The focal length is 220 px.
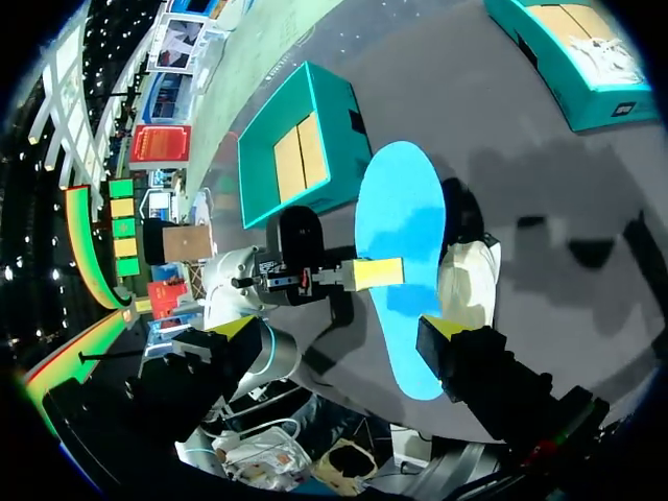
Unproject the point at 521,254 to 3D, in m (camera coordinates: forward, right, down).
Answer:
(0.257, 0.284, 0.022)

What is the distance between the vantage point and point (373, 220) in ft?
0.668

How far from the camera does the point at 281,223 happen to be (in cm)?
23.2

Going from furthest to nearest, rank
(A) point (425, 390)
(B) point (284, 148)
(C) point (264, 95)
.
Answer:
(C) point (264, 95) > (B) point (284, 148) > (A) point (425, 390)

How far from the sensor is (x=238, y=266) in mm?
273

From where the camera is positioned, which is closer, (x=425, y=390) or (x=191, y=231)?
(x=425, y=390)

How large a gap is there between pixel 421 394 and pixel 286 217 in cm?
23.3

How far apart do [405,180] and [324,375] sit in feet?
2.219

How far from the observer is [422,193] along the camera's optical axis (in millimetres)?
179

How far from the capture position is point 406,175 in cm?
19.0

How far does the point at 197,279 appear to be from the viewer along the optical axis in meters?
4.694

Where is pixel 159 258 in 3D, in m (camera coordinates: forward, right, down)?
(3.818, -4.088, 0.414)

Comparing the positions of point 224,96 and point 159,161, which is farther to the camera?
point 159,161

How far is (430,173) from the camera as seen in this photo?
0.177 meters

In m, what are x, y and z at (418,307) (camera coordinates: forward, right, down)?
(0.171, 0.066, 0.056)

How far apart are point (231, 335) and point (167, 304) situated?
7509 mm

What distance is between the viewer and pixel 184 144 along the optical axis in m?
5.367

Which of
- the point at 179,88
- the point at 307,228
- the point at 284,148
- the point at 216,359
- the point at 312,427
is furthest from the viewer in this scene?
the point at 179,88

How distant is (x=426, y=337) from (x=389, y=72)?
50.6cm

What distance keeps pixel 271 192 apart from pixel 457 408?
782 mm

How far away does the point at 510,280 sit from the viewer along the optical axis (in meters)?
0.271

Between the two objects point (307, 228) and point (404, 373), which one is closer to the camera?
point (404, 373)

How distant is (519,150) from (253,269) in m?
0.437
